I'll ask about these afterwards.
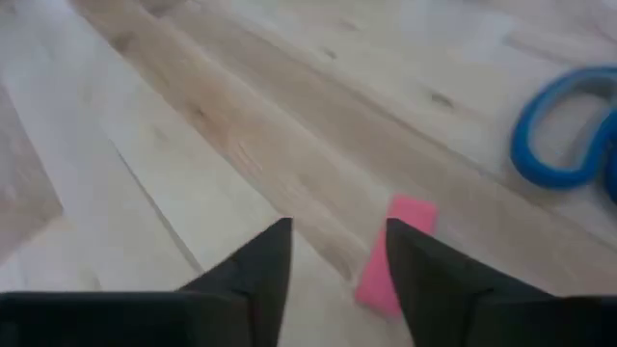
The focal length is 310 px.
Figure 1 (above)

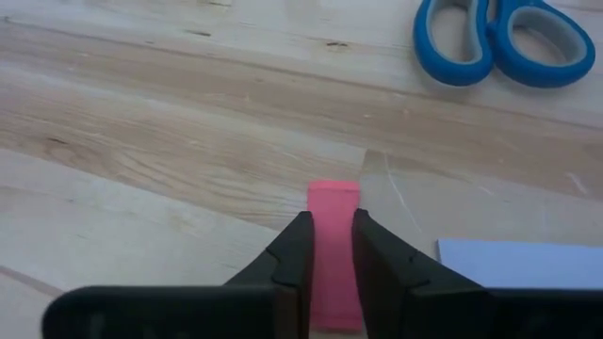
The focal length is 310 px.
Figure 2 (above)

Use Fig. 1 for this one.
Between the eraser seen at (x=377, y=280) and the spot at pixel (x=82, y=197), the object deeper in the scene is the spot at pixel (x=82, y=197).
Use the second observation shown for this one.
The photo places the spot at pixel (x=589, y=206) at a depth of 9.1 cm.
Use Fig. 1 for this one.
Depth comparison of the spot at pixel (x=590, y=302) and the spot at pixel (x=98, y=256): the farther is the spot at pixel (x=98, y=256).
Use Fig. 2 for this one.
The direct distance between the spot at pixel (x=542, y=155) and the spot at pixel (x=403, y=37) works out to 6.9 cm.
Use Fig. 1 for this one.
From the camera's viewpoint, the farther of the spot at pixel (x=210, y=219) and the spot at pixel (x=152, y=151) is the spot at pixel (x=152, y=151).
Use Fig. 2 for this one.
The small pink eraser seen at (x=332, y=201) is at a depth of 9.8 cm.
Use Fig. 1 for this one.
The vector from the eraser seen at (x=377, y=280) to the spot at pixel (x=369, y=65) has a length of 12.5 cm.
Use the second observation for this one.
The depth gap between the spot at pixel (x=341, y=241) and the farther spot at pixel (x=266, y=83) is 2.9 cm.
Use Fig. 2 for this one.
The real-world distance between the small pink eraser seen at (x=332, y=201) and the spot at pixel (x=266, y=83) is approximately 5.6 cm.
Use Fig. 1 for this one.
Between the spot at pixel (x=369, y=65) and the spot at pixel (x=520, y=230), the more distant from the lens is the spot at pixel (x=369, y=65).
